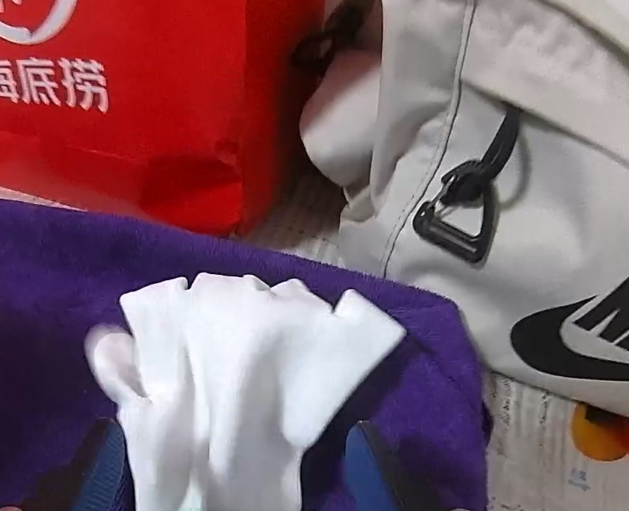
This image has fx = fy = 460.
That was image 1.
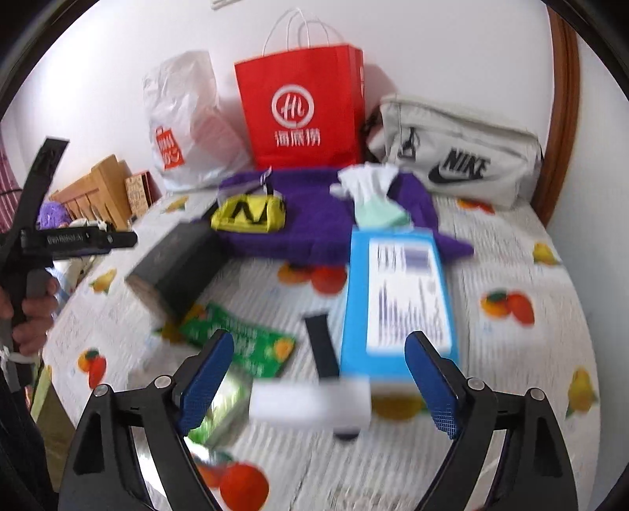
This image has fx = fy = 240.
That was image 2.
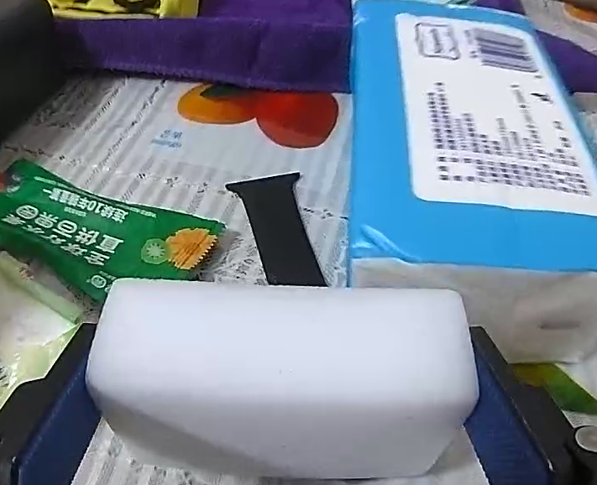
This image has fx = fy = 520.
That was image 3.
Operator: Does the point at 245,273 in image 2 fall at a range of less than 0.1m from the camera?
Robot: no
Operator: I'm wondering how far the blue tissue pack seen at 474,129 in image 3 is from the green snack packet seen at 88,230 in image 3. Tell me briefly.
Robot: Approximately 0.15m.
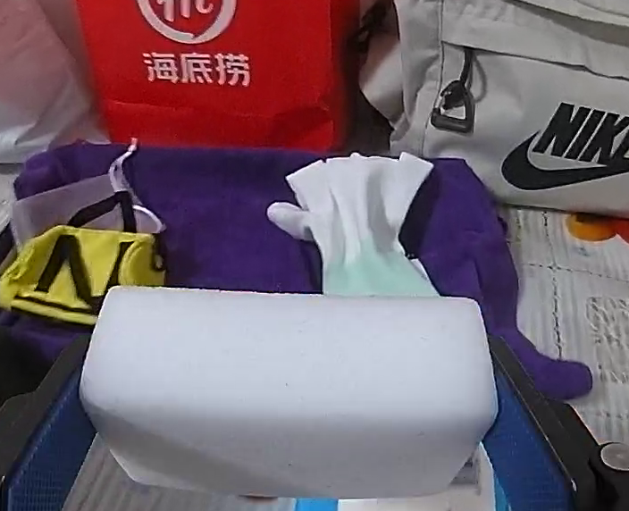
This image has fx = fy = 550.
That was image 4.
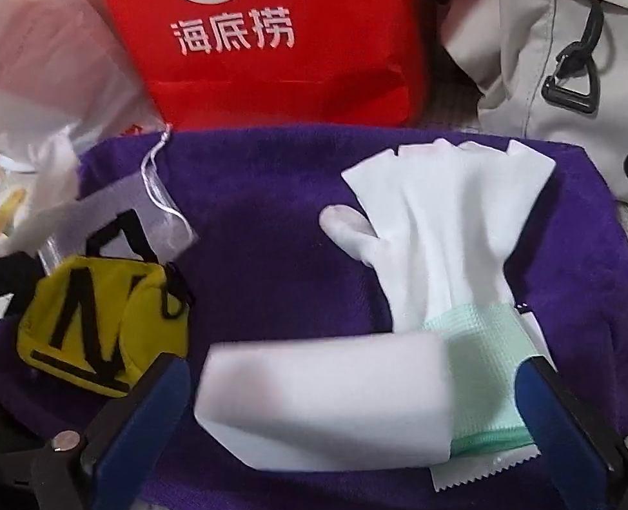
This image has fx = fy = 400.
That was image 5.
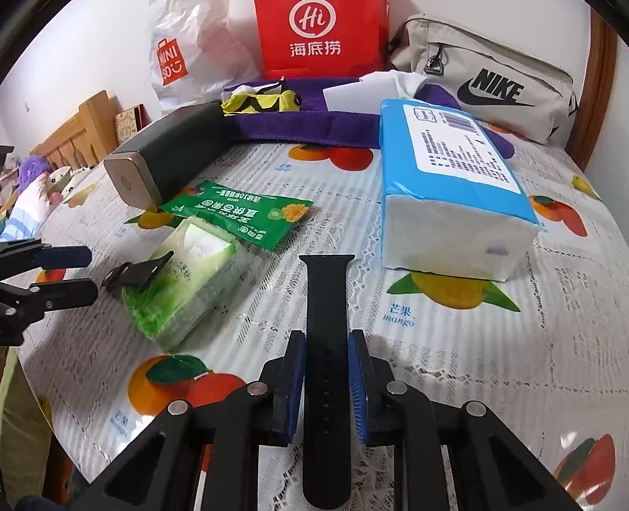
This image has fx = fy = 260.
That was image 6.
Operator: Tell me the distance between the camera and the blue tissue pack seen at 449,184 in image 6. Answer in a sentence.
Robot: The depth is 0.11m.
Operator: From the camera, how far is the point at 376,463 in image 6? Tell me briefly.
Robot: Looks like 0.08m.
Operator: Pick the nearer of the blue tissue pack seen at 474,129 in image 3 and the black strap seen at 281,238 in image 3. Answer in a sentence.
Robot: The blue tissue pack is closest.
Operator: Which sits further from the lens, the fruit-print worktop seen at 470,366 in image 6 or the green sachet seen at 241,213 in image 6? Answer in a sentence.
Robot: I think the green sachet.
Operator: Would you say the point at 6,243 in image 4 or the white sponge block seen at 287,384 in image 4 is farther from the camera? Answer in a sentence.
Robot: The point at 6,243 in image 4 is further away.
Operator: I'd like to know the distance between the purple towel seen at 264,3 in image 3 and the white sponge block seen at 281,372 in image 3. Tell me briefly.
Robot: Somewhere around 0.31m.
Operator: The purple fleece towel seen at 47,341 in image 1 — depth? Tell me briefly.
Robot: Around 0.18m.
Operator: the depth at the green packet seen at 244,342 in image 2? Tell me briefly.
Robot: About 0.22m from the camera.
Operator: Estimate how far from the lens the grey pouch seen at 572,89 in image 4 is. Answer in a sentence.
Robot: It's 0.36m away.
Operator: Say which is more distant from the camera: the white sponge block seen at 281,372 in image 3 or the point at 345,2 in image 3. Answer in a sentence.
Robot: The point at 345,2 in image 3 is the more distant one.
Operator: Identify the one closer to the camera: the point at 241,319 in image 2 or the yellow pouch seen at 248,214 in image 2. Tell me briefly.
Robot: The point at 241,319 in image 2, I think.
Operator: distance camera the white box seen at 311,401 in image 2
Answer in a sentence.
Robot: I'd say 0.14m.
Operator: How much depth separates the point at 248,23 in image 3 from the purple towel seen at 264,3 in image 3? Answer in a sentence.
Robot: The purple towel seen at 264,3 in image 3 is 0.09m farther back.
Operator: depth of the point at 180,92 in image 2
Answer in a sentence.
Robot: It's 0.32m away.
